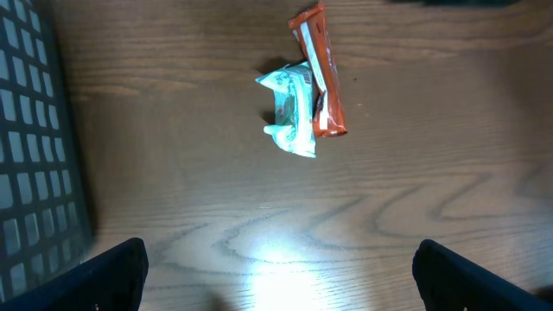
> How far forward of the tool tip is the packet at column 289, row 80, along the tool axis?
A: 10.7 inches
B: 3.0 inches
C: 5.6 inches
A
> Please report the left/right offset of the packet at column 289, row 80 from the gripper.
Right: 0.5 inches
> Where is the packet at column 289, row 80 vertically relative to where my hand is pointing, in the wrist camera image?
Up: 0.2 inches
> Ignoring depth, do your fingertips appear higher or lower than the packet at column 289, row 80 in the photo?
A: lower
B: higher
A
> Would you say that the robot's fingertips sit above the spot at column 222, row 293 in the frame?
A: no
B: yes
B
